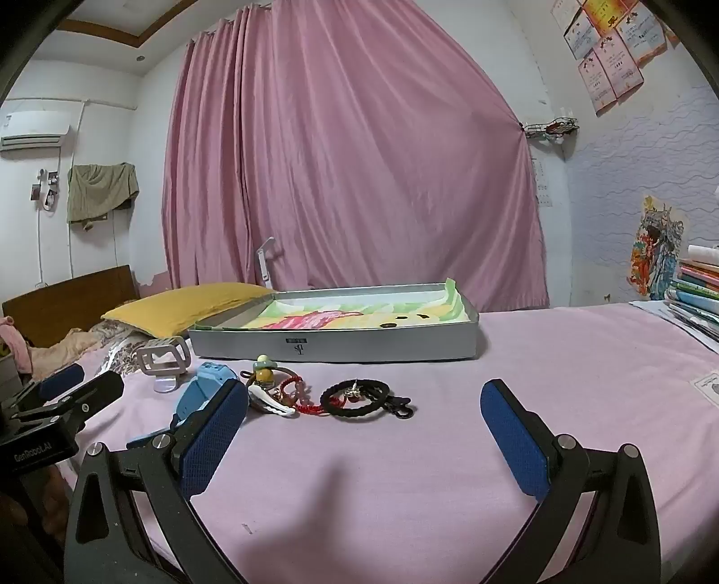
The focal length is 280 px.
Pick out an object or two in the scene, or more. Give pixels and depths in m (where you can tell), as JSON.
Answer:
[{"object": "shallow grey tin box", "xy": [342, 344], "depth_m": 0.270}, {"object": "small yellow charm", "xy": [265, 371], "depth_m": 0.245}, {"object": "white hair clip", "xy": [272, 400], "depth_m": 0.208}, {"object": "red cord bracelet", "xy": [299, 395]}, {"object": "paper card", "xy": [708, 387]}, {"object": "black braided bracelet", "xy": [357, 398]}]

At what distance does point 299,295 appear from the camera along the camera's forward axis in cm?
54.1

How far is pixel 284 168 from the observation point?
1426 millimetres

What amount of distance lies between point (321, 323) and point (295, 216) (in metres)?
1.229

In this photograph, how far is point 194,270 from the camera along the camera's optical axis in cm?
176.9

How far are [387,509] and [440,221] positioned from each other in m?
1.344

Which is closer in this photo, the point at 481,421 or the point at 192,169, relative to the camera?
the point at 481,421

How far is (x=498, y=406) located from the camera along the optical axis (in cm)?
9.2

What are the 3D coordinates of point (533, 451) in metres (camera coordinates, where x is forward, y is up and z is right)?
(0.062, -0.044, 0.051)

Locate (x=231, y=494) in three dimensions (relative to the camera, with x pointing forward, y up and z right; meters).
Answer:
(0.118, -0.110, -0.075)

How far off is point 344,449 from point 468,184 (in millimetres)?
1366

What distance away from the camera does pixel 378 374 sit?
0.830ft

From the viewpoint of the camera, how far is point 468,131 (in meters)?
1.132

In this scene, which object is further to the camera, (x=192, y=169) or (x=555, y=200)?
(x=192, y=169)

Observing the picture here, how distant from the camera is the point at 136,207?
1.868 meters

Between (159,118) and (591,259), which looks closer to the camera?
(591,259)

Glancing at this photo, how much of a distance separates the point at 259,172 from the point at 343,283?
2.868 ft

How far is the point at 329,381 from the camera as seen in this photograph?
0.248 m
